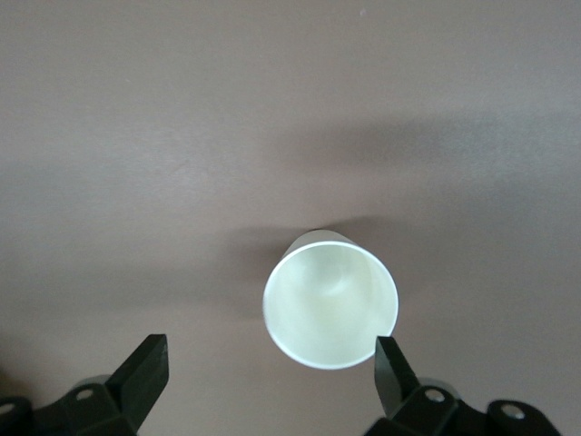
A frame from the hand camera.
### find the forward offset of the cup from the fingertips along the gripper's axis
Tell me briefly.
Around 0.103 m to go.

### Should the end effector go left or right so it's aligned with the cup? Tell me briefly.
Right, as far as I can tell.

